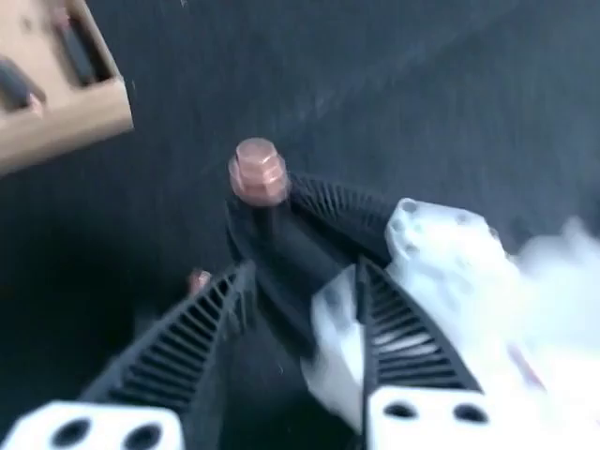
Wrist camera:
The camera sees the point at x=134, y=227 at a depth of 273 mm.
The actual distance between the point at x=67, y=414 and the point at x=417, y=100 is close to 323 mm.
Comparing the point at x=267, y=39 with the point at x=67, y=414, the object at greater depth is the point at x=267, y=39.
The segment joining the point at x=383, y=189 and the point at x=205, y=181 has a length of 129 mm.
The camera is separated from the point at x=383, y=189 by 314 mm.
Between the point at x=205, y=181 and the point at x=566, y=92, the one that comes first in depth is the point at x=205, y=181.
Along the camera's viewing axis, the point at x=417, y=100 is 336 mm out.
